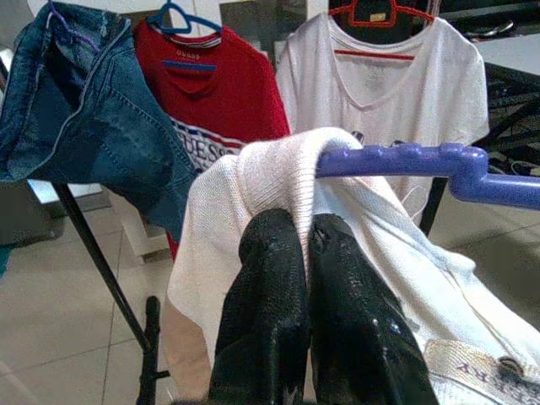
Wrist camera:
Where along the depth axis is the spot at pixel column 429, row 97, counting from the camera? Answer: 60.3 centimetres or so.
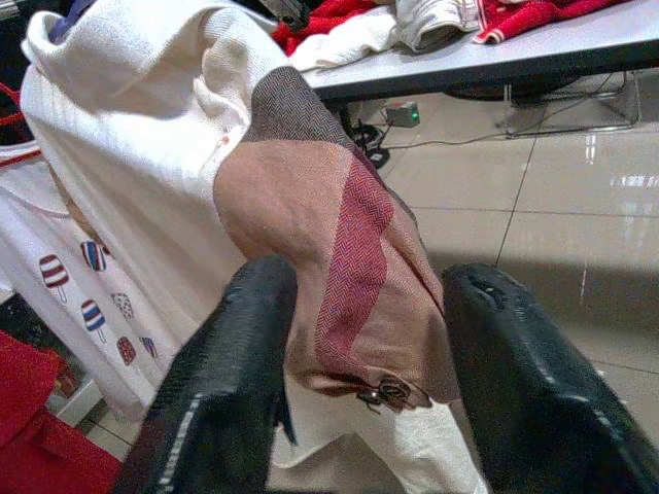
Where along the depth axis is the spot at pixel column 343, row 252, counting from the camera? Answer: 11.4 centimetres or so.
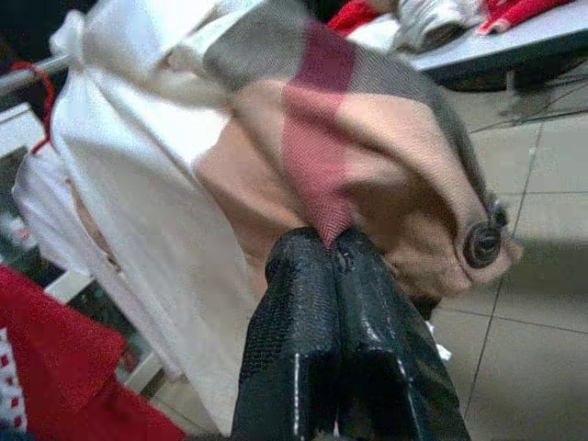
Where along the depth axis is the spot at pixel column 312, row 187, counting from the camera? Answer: 9.0 centimetres or so.
